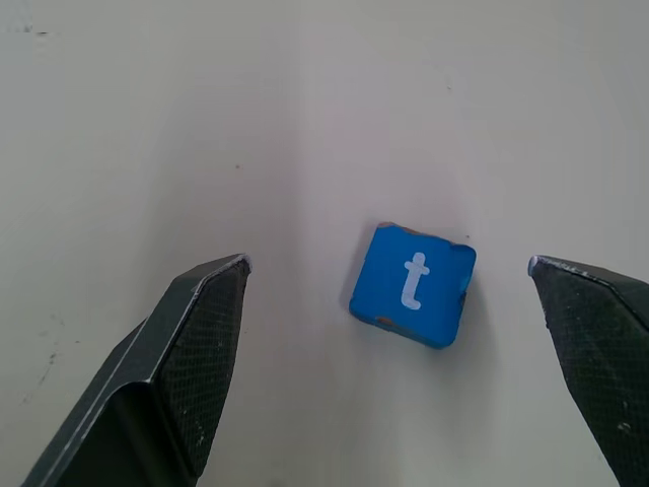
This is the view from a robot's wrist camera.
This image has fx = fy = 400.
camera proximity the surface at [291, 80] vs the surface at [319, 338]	the surface at [319, 338]
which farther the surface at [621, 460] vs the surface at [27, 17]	the surface at [27, 17]
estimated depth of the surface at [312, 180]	14.2 cm
